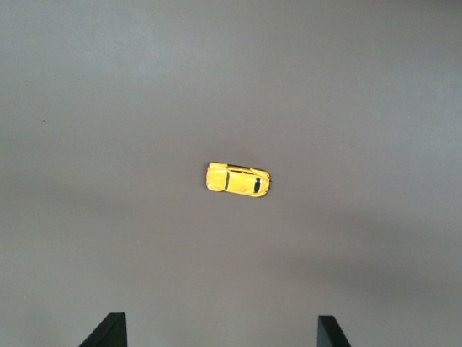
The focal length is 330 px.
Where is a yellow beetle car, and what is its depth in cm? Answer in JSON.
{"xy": [241, 180], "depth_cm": 53.2}
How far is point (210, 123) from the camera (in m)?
0.546
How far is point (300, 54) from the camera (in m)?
0.511
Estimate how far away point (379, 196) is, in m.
0.560
